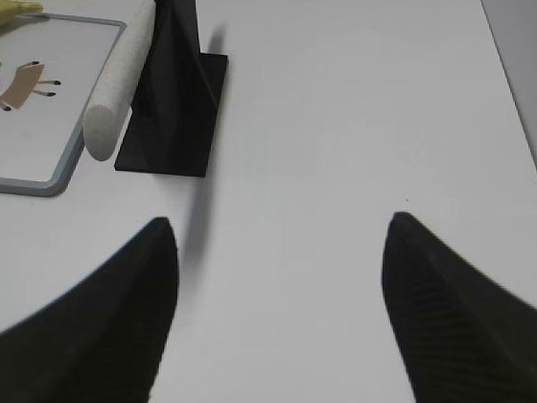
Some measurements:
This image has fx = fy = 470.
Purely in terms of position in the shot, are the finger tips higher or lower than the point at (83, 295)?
higher
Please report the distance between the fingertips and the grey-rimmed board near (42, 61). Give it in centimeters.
43.6
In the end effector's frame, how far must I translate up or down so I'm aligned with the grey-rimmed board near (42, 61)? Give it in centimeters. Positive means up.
-3.7
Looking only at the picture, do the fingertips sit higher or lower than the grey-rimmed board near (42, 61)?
lower
